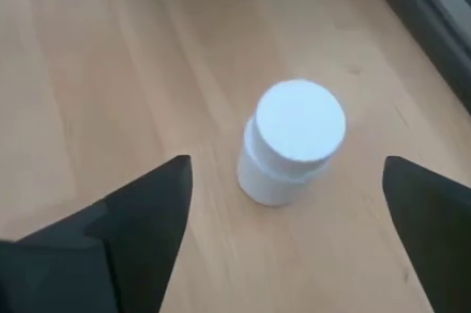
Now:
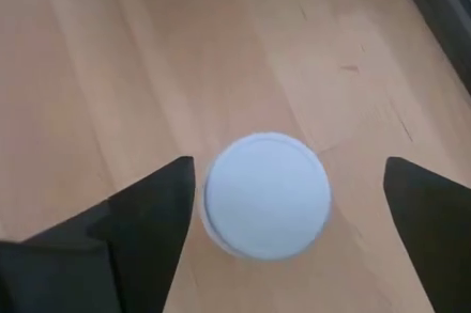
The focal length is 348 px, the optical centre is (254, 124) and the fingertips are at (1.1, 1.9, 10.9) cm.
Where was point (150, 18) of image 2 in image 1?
[194, 31]
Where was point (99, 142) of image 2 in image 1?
[155, 123]
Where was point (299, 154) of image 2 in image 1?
[321, 97]
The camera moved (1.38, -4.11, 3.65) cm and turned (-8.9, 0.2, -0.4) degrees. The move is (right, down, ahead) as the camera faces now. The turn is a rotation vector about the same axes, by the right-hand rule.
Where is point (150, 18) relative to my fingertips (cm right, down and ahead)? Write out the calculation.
Match in image 1: (194, 31)
Lens distortion: small
With the camera's turn undone = (194, 31) rotated by (8.9, -0.2, 0.4) degrees = (190, -30)
Shift in y = -30 - 18 = -48 px
Pixels from centre = -30 - 124 = -154 px
Depth = (focal length * move down - pixels from centre * move ahead) / shift = (348 * (-4.11) - (-154) * 3.65) / (-48) = (-1430.28 - (-562.1)) / (-48) = -868.18 / (-48) = 18.1 cm
Right of the camera = (x - centre x) * depth / focal length = (150 - 254) * 18.1 / 348 = -5.4 cm
Down from the camera = (y - centre y) * depth / focal length = (18 - 124) * 18.1 / 348 = -5.5 cm
From the fingertips = (right, down, depth) - fingertips = (-5.4, -5.5, 18.1) - (1.1, 1.9, 10.9) = (-6.5, -7.4, 7.2) cm
Between the fingers? no
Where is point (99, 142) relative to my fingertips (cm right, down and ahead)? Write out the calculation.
Match in image 1: (155, 123)
Lens distortion: small
With the camera's turn undone = (155, 123) rotated by (8.9, -0.2, 0.4) degrees = (153, 68)
Shift in y = 68 - 142 = -74 px
Pixels from centre = 68 - 124 = -56 px
Depth = (focal length * move down - pixels from centre * move ahead) / shift = (348 * (-4.11) - (-56) * 3.65) / (-74) = (-1430.28 - (-204.4)) / (-74) = -1225.88 / (-74) = 16.6 cm
Right of the camera = (x - centre x) * depth / focal length = (99 - 254) * 16.6 / 348 = -7.4 cm
Down from the camera = (y - centre y) * depth / focal length = (142 - 124) * 16.6 / 348 = 0.9 cm
From the fingertips = (right, down, depth) - fingertips = (-7.4, 0.9, 16.6) - (1.1, 1.9, 10.9) = (-8.5, -1.0, 5.7) cm
Between the fingers? no
